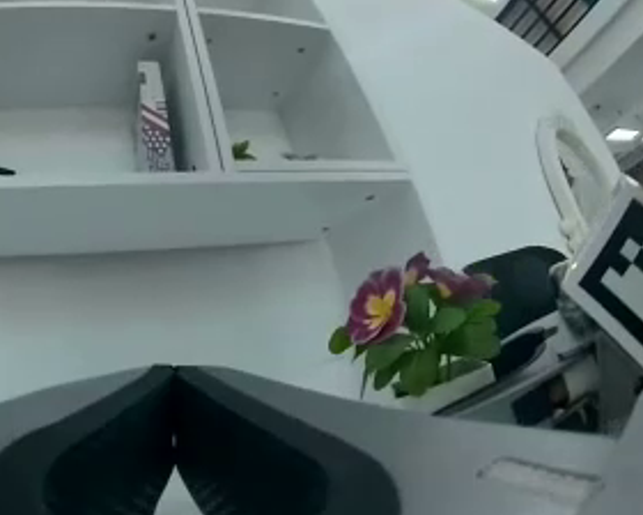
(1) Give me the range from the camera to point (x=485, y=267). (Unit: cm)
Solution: about 80.7 cm
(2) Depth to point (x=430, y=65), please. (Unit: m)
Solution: about 1.183 m
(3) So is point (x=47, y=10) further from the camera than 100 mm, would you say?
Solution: yes
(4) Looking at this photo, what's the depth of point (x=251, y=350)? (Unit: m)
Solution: about 0.605 m
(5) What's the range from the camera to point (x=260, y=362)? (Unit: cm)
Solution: about 60.8 cm
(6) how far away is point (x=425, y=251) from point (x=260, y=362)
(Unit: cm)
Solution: about 32.0 cm
